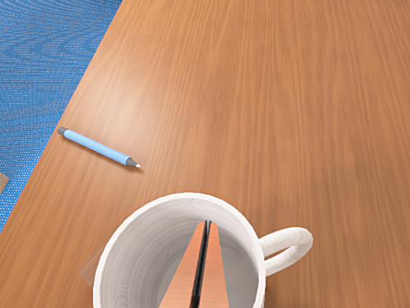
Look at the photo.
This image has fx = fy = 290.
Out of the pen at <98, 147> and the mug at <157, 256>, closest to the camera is the mug.
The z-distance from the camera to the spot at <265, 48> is 37.7 centimetres.
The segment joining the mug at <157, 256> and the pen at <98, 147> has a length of 15.2 centimetres.
